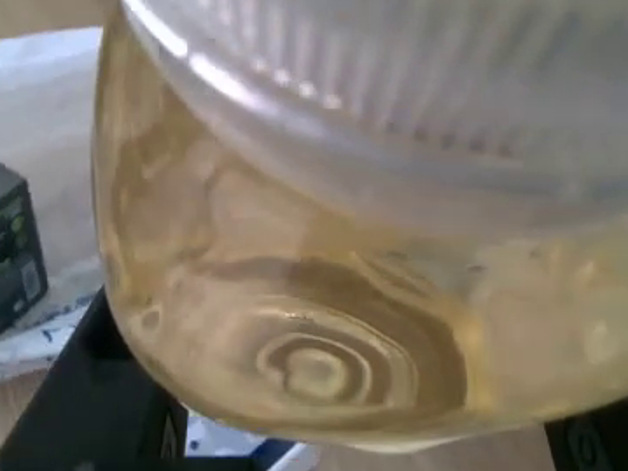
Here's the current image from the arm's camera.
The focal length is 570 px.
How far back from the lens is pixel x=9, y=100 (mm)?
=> That's 347mm.
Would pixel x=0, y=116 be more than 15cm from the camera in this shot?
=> yep
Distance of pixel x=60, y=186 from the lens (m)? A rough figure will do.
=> 0.41m, roughly.
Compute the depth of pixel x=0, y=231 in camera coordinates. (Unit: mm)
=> It's 302mm away.
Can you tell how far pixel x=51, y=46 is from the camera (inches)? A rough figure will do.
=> 13in from the camera.
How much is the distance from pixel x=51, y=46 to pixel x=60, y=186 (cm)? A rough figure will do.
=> About 12cm apart.
